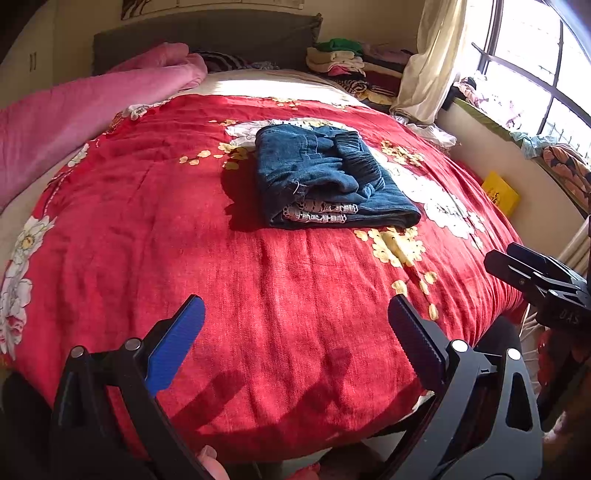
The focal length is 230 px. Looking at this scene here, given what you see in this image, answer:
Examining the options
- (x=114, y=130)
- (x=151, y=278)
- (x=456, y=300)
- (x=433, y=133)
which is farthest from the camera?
(x=433, y=133)

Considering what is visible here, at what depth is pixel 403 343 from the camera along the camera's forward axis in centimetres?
8.8

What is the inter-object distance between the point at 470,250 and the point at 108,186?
521 millimetres

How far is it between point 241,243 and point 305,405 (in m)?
0.15

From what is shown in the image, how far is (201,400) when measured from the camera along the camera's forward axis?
117 millimetres

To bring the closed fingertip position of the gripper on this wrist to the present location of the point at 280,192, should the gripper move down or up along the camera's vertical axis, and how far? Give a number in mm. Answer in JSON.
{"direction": "up", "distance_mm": 73}

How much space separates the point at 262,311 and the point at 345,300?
2.77 inches

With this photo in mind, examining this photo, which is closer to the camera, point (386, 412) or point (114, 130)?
point (386, 412)

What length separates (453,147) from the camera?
142.9 cm

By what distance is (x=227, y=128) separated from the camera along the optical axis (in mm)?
376

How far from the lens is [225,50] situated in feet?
4.51

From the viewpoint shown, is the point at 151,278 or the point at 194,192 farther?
the point at 194,192

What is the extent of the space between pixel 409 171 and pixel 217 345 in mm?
416

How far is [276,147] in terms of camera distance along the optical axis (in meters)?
0.25

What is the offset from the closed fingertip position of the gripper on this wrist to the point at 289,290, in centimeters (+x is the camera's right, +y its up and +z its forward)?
(-0.4, -1.0, 5.2)

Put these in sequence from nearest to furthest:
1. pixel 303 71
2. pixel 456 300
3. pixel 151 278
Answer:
pixel 151 278, pixel 456 300, pixel 303 71

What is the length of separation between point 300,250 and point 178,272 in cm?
11.1

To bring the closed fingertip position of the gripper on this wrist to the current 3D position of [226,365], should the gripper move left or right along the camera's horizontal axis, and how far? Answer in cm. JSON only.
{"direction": "left", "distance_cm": 4.7}

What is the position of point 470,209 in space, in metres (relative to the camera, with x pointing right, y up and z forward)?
(0.331, 0.050, 0.333)

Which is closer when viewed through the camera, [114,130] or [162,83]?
[114,130]

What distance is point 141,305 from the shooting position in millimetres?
147

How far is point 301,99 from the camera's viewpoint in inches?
27.39

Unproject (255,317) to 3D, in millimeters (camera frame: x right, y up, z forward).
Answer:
(-30, -62, 163)

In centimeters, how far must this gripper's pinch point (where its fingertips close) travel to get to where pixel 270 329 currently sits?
4.9

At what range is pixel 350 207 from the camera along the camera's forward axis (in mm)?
232

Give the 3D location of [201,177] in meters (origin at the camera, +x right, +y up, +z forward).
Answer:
(-0.120, 0.075, 0.269)

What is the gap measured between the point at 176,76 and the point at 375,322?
987 mm
